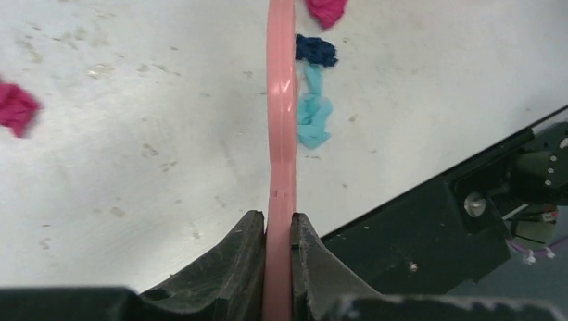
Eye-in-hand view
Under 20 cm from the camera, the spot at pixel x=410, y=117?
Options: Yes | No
No
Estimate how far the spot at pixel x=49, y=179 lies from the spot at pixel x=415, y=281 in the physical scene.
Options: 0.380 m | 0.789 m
0.380 m
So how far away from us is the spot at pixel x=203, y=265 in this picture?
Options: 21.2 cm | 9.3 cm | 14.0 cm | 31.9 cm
9.3 cm
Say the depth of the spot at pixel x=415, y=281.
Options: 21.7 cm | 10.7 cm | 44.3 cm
44.3 cm
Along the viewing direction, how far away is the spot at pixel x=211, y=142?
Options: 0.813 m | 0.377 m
0.377 m
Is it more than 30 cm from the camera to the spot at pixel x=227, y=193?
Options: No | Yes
Yes
